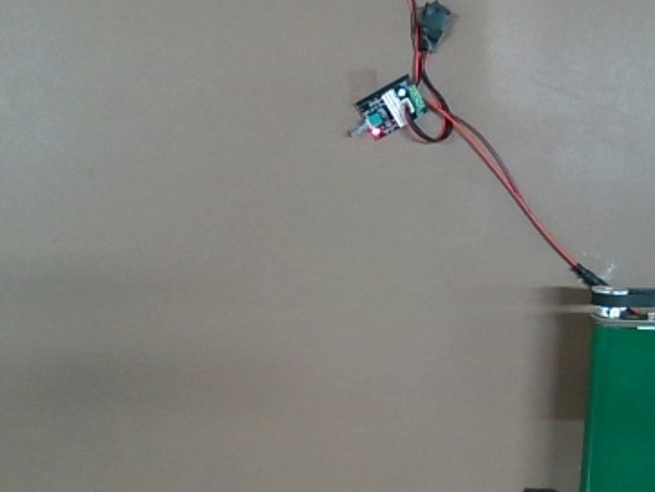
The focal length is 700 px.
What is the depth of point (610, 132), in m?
0.586
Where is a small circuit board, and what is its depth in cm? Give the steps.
Location: (397, 104)
Edges: (351, 131), (418, 92)
Span in pixels = √((418 - 351)² + (131 - 92)²) = 78 px
Actual span ≈ 6.3 cm
Depth = focal length × actual span / span in pixels = 700 × 6.3 / 78 = 56.5 cm
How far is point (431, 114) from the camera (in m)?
0.579
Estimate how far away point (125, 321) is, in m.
0.592
